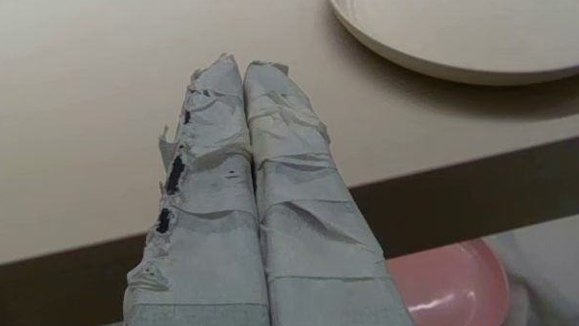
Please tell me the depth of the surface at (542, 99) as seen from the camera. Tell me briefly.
Somewhere near 379 mm.

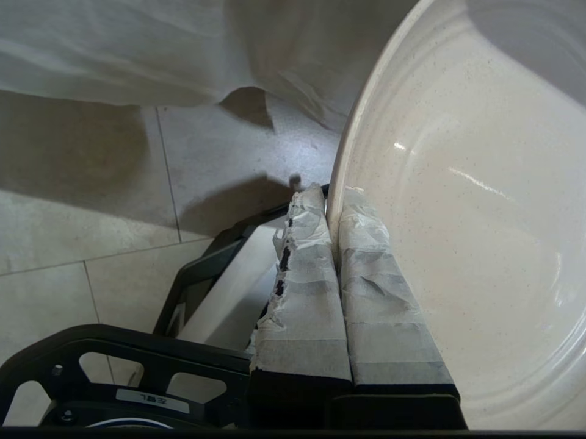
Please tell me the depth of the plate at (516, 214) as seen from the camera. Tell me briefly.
Somewhere near 184 mm.

